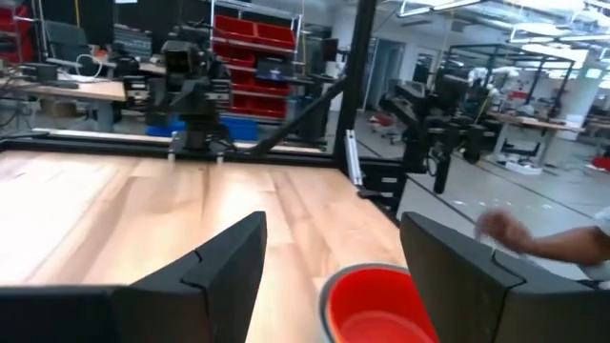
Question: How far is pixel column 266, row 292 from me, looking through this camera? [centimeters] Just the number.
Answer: 36.4

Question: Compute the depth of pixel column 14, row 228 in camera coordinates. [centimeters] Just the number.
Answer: 40.9

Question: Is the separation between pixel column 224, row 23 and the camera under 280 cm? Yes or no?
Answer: No.

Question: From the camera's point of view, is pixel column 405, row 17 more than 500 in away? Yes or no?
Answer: No.

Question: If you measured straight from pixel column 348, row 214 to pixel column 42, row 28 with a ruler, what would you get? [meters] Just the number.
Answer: 4.671

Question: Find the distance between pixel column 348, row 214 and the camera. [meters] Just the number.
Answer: 0.610

